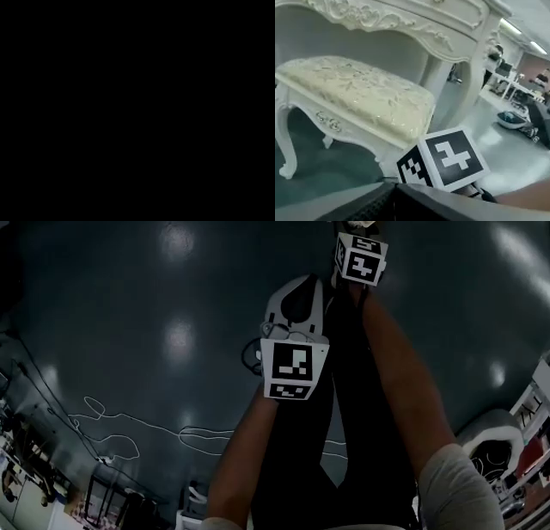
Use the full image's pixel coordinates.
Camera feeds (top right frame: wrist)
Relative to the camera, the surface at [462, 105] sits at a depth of 0.59 meters.
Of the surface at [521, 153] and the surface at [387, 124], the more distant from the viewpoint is the surface at [521, 153].
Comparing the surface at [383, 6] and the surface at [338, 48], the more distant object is the surface at [338, 48].
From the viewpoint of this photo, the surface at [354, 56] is 0.78 meters away.
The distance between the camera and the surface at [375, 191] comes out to 0.09 meters.
